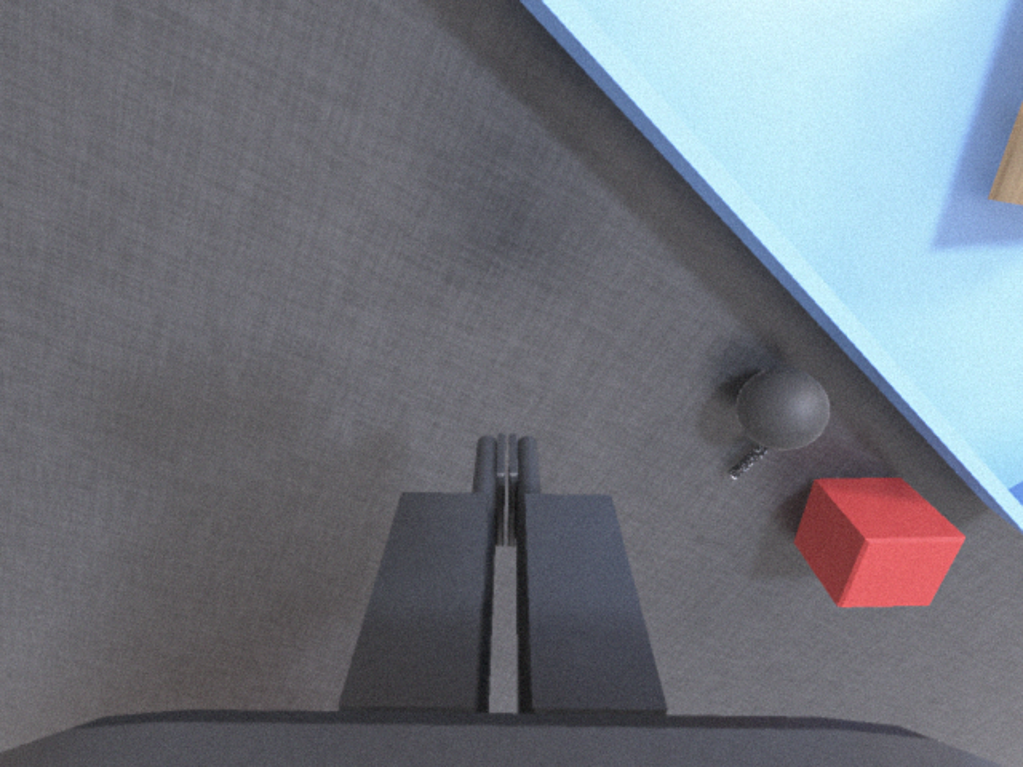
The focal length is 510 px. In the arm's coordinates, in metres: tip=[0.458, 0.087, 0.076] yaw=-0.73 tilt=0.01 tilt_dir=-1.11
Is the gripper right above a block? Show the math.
Block: pixel (876, 542)
Where the gripper would land: (506, 326)
Error right in the picture ≈ 0.145 m
Error up in the picture ≈ -0.074 m
Picture right, in the arm's axes = (cos(yaw), sin(yaw)) = (cos(-0.73), sin(-0.73)) = (0.745, -0.667)
Picture up, in the arm's axes = (-sin(yaw), cos(yaw)) = (0.667, 0.745)
Move = error right × picture right + error up × picture up = 0.145 × (0.745, -0.667) + (-0.074) × (0.667, 0.745) = (0.059, -0.152) m
Goal = tip + move = (0.458, 0.087) + (0.059, -0.152) = (0.517, -0.065) m
Length of the move = √(0.059² + (-0.152)²) = 0.163 m
Lined up (within 0.02 m)? 0.163 ≥ 0.02, so no
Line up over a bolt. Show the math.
Bolt: pixel (748, 460)
Where the gripper would land: (506, 326)
Error right in the picture ≈ 0.105 m
Error up in the picture ≈ -0.059 m
Picture right, in the arm's axes = (cos(yaw), sin(yaw)) = (cos(-0.73), sin(-0.73)) = (0.745, -0.667)
Picture up, in the arm's axes = (-sin(yaw), cos(yaw)) = (0.667, 0.745)
Move = error right × picture right + error up × picture up = 0.105 × (0.745, -0.667) + (-0.059) × (0.667, 0.745) = (0.039, -0.114) m
Goal = tip + move = (0.458, 0.087) + (0.039, -0.114) = (0.497, -0.027) m
Length of the move = √(0.039² + (-0.114)²) = 0.120 m
Lined up before the move (within 0.02 m)? 0.120 ≥ 0.02, so no
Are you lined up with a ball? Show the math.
Ball: pixel (782, 408)
Where the gripper would land: (506, 326)
Error right in the picture ≈ 0.099 m
Error up in the picture ≈ -0.019 m
Picture right, in the arm's axes = (cos(yaw), sin(yaw)) = (cos(-0.73), sin(-0.73)) = (0.745, -0.667)
Picture up, in the arm's axes = (-sin(yaw), cos(yaw)) = (0.667, 0.745)
Move = error right × picture right + error up × picture up = 0.099 × (0.745, -0.667) + (-0.019) × (0.667, 0.745) = (0.061, -0.080) m
Goal = tip + move = (0.458, 0.087) + (0.061, -0.080) = (0.519, 0.007) m
Length of the move = √(0.061² + (-0.080)²) = 0.101 m
Lined up (within 0.02 m)? 0.101 ≥ 0.02, so no
